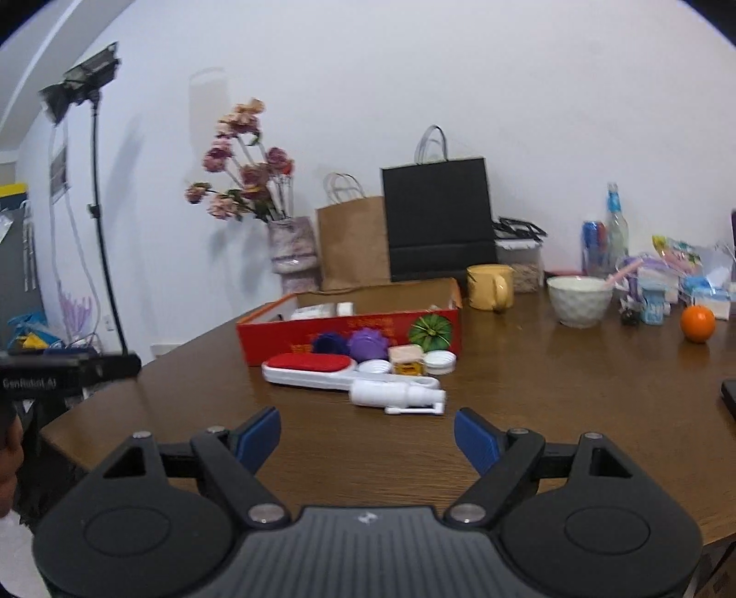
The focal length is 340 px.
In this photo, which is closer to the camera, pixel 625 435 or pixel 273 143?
pixel 625 435

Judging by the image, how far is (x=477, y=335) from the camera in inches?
20.57

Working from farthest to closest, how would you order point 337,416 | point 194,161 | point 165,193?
point 165,193, point 194,161, point 337,416

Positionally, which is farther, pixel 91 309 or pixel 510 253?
pixel 91 309

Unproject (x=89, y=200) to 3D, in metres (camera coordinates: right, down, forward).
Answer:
(-1.464, -0.689, 1.241)

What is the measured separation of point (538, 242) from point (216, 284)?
40.65 inches

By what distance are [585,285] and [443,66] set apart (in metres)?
0.67

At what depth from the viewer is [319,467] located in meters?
0.27

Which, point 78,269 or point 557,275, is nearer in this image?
point 557,275

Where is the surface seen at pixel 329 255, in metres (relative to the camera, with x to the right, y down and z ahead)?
(-0.111, -0.209, 0.918)

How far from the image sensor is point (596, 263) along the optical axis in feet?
2.21

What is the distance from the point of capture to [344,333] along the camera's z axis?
0.46m

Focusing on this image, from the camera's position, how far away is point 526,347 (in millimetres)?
449

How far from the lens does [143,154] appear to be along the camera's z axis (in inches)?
41.64

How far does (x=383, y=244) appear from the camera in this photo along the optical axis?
0.84 meters

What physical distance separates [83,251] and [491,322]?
6.624 feet

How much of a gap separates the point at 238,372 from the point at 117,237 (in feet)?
4.34

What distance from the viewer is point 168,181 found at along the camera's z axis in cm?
106.1

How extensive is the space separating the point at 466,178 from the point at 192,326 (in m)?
1.12

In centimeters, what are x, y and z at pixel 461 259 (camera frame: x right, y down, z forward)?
(20.9, -16.5, 75.3)

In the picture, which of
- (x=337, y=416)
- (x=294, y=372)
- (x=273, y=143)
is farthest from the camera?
(x=273, y=143)

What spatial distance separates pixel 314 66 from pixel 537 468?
110.7cm

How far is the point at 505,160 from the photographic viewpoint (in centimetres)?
74.3
